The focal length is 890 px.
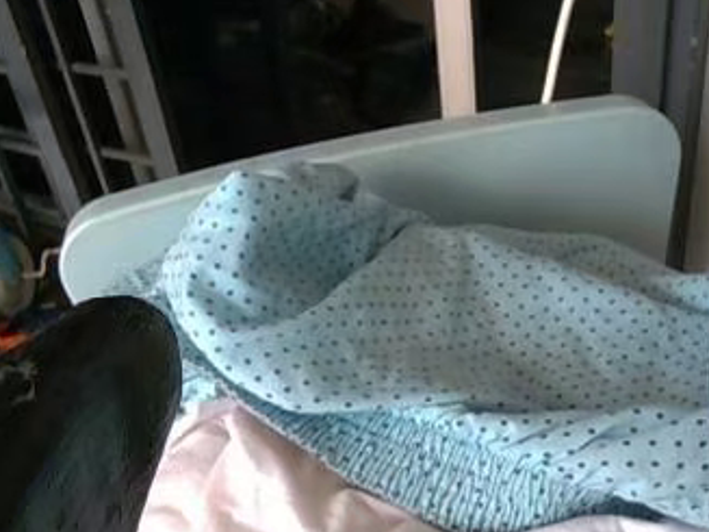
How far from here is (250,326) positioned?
0.311 metres

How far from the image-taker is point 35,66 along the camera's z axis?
1238 millimetres

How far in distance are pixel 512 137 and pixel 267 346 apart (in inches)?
9.82

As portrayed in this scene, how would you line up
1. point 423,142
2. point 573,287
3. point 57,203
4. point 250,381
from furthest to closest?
point 57,203 > point 423,142 > point 573,287 > point 250,381

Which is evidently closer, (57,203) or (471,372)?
(471,372)

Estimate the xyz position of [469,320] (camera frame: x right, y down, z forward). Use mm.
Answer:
(45, 21, 345)

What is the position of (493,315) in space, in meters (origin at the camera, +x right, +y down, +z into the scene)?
(0.055, 0.020, 0.350)

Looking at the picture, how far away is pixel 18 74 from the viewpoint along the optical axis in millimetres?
1250

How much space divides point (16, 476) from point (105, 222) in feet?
1.449

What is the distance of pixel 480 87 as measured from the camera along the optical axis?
1.106 metres

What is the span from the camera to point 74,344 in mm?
83

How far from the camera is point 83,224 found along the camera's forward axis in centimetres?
49.2

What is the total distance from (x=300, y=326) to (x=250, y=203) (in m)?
0.052

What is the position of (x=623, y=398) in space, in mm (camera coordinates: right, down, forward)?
(96, 47, 311)

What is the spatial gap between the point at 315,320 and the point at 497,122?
22.9cm

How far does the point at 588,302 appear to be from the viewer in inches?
13.53

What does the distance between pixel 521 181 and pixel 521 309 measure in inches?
6.86

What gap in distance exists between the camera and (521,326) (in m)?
0.346

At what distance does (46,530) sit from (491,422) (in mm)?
230

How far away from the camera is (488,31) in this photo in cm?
110.2

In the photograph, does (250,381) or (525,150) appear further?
(525,150)

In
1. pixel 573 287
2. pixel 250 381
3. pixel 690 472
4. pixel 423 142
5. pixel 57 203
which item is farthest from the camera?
pixel 57 203

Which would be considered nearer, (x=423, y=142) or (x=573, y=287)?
(x=573, y=287)
